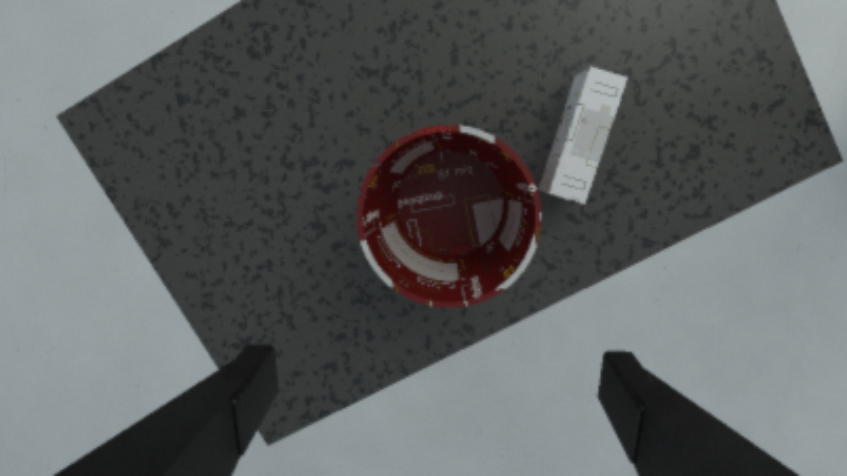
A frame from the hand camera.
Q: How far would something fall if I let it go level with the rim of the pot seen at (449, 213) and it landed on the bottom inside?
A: 9.4cm
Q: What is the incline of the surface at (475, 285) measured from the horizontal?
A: 84 degrees
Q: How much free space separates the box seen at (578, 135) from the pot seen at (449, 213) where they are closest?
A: 2.0cm
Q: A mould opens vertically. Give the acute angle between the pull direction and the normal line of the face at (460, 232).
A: 0 degrees
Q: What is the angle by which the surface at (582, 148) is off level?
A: 0 degrees
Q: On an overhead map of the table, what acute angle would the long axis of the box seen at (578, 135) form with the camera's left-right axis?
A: 74 degrees
